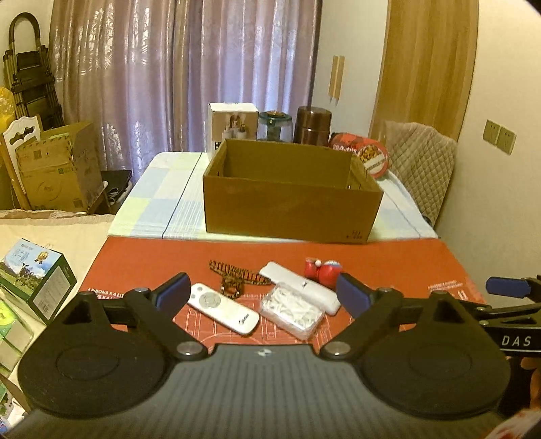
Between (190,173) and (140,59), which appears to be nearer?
(190,173)

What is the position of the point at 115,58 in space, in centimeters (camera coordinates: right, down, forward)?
(-95.7, -100.4, 117.4)

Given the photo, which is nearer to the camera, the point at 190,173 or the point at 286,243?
the point at 286,243

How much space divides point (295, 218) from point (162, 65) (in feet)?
4.651

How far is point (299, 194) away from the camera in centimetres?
43.4

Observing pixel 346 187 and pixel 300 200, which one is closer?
pixel 300 200

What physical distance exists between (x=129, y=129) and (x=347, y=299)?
1787mm

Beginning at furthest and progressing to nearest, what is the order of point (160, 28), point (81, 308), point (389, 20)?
point (160, 28) > point (389, 20) > point (81, 308)

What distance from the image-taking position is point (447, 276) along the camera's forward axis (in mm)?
421

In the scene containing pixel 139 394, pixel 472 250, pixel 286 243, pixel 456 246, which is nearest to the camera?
pixel 139 394

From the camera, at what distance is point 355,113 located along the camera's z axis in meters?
0.924

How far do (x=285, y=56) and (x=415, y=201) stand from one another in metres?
1.130

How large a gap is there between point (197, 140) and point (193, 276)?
1355 millimetres

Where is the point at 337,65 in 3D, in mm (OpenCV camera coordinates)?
(348, -707, 1005)

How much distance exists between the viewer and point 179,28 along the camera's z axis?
111.6 cm

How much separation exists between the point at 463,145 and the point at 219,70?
1.419m

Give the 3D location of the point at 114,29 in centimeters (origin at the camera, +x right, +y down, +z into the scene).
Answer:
(-94.9, -117.2, 105.2)

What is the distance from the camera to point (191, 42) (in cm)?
120.7

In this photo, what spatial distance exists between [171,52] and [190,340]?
1634mm

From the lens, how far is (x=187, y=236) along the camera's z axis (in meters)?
0.479

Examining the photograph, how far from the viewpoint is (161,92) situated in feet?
4.528

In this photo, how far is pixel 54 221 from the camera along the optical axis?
85.0 centimetres

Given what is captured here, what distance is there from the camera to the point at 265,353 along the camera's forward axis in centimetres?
5.8
